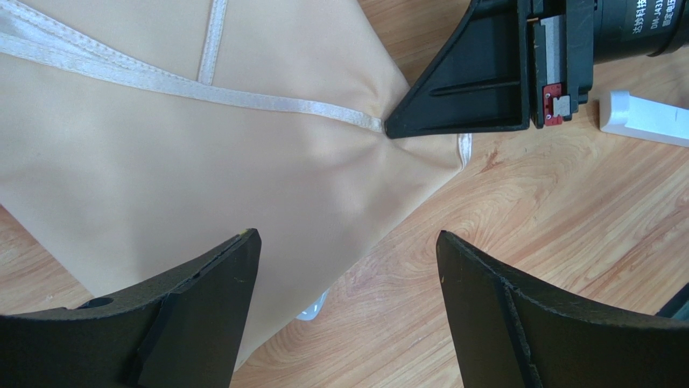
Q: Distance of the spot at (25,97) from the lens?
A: Around 16.4 cm.
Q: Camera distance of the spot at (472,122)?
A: I'd say 19.8 cm.
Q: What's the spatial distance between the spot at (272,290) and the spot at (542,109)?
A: They're about 17.1 cm apart.
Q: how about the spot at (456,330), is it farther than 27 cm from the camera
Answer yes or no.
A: no
